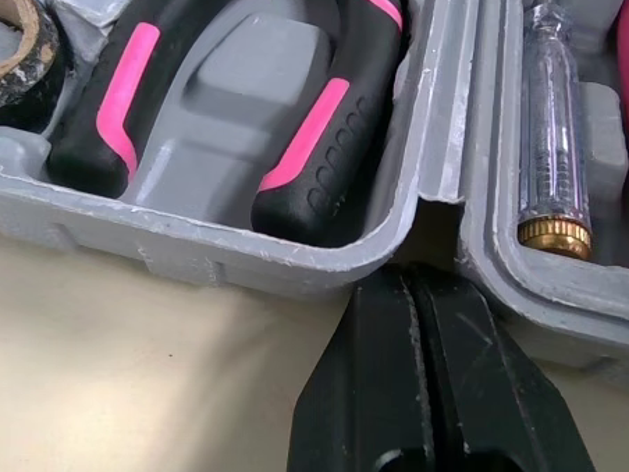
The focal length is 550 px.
| depth to the spot at pixel x=459, y=152 | 9 centimeters |
| how much farther the spot at pixel x=295, y=92 is than the spot at pixel x=280, y=227 | 2 centimeters |
| camera range to the spot at pixel x=265, y=180 | 9 centimeters |
